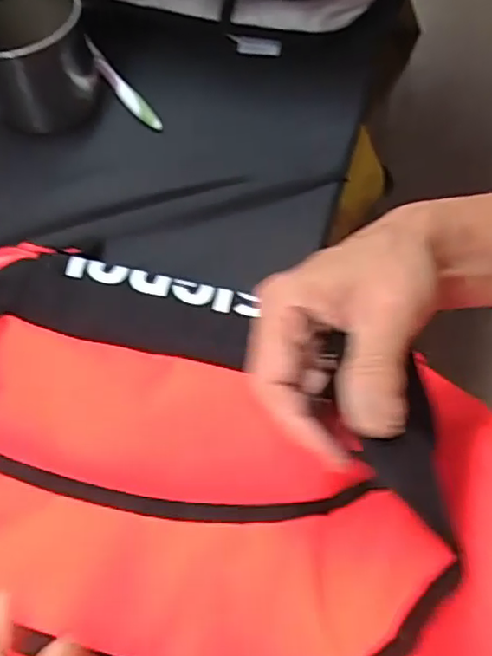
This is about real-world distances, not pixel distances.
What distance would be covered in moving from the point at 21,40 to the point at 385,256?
0.38m

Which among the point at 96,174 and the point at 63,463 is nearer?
the point at 63,463

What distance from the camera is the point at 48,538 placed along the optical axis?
315mm

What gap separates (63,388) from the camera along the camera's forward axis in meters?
0.39

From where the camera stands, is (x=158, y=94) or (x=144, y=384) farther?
(x=158, y=94)

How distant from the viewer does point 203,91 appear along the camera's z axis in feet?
1.82

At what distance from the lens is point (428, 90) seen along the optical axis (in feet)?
4.92

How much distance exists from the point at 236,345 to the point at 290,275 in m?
0.13

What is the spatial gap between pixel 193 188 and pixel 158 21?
0.20 m

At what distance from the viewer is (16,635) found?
294 mm

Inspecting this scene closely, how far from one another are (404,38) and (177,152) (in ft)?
2.17

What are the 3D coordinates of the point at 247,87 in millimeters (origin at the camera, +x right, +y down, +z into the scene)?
(2, -224, 554)

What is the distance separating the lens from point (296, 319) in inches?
10.75

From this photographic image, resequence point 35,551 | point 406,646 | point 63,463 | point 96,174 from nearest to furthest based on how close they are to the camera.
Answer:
point 406,646
point 35,551
point 63,463
point 96,174

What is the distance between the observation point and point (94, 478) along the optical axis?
14.05 inches

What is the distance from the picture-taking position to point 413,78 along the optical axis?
4.852ft

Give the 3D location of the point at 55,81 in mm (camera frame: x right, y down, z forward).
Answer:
(-165, -213, 502)

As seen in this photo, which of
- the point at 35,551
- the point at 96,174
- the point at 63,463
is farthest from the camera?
the point at 96,174

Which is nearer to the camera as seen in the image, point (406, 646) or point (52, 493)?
point (406, 646)

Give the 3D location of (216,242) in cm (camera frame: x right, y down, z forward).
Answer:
(-2.3, -6.8, 48.3)

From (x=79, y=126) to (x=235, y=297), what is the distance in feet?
0.82

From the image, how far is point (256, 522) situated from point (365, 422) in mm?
98

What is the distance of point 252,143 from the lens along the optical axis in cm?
51.7
